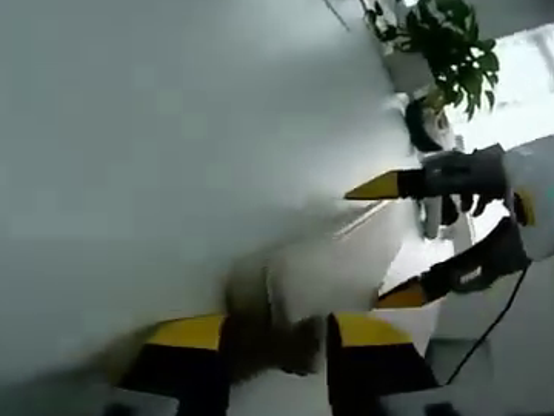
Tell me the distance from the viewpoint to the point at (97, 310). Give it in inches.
Around 3.5in
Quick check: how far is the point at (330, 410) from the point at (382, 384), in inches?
Around 5.7in
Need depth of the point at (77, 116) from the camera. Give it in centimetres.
Around 9.4cm
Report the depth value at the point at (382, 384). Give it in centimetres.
Around 7.4cm
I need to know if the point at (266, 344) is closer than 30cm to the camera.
Yes
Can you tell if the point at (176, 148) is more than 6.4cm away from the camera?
Yes
